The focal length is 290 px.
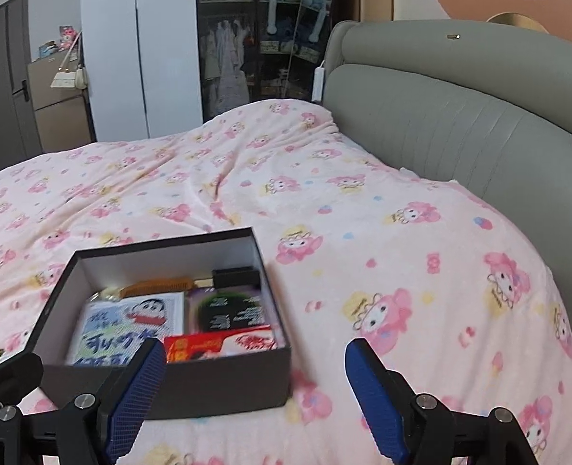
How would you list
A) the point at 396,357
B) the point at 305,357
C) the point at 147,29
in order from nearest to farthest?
the point at 396,357 → the point at 305,357 → the point at 147,29

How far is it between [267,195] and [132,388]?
614mm

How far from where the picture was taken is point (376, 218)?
19.67 inches

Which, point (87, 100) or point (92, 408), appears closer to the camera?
point (92, 408)

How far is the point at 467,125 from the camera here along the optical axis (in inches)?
22.99

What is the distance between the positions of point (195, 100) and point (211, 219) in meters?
1.54

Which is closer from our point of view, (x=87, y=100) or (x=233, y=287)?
(x=233, y=287)

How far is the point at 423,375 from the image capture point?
0.884 ft

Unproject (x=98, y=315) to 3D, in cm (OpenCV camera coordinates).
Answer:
(-27.5, 11.8, 35.9)

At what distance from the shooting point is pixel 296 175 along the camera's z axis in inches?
28.30

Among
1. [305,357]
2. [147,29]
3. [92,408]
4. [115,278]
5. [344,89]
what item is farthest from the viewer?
[147,29]

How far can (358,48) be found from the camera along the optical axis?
3.503 feet

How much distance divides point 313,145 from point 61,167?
94.3cm

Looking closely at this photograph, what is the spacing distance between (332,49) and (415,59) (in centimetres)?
57.7

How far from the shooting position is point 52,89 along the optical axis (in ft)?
4.62

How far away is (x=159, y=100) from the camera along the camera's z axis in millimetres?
1719

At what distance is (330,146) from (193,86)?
4.477ft

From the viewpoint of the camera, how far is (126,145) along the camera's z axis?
1066 millimetres

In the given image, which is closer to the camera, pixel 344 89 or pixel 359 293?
pixel 359 293

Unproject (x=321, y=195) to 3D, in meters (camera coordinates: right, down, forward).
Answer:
(0.077, -0.080, 0.627)

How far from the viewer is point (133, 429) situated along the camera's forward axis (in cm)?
6.5

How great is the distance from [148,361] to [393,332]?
299 mm

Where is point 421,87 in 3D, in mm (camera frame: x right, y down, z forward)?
(417, -445, 753)
